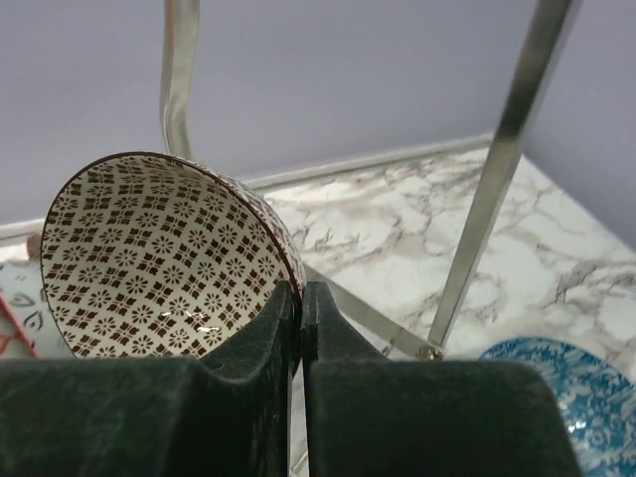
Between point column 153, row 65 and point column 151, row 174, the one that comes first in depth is point column 151, row 174.
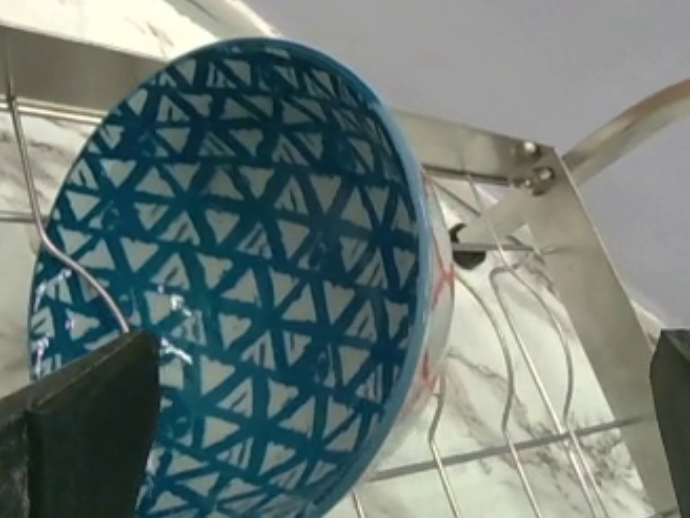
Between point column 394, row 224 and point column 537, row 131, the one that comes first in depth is point column 394, row 224.
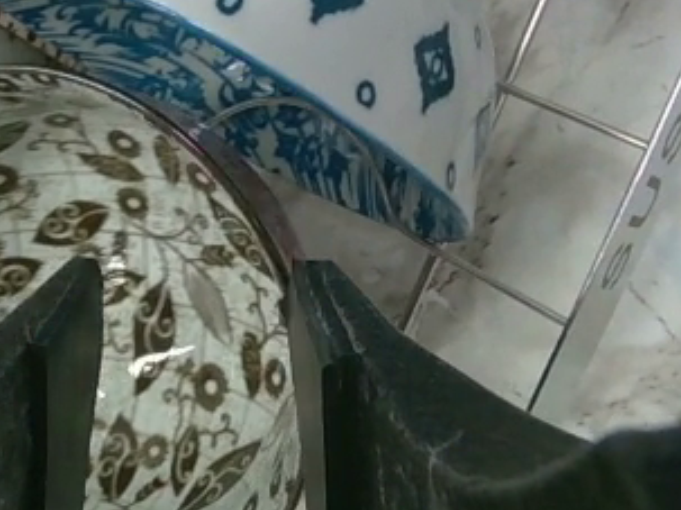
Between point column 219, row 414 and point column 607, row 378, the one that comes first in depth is point column 219, row 414.
